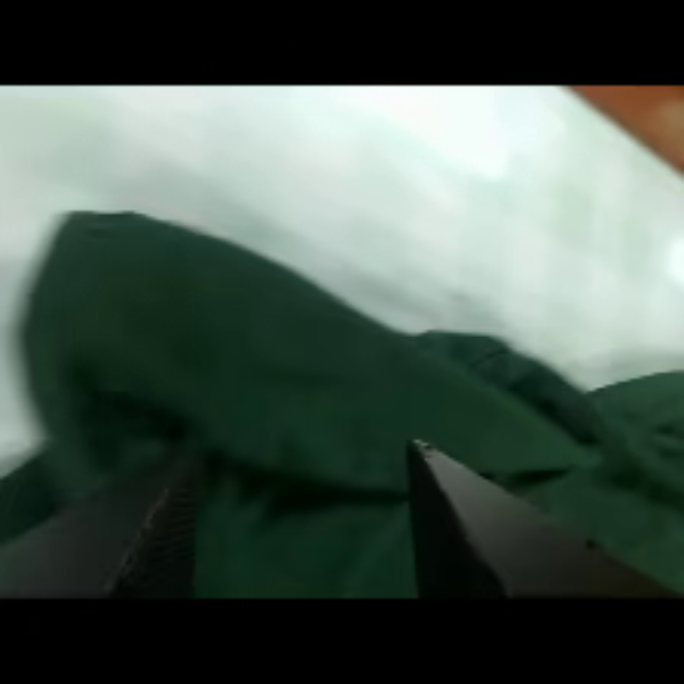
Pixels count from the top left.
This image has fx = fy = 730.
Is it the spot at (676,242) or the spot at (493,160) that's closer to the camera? the spot at (493,160)
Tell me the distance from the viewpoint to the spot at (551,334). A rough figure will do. approximately 45 centimetres
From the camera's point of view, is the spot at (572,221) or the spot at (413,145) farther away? the spot at (572,221)
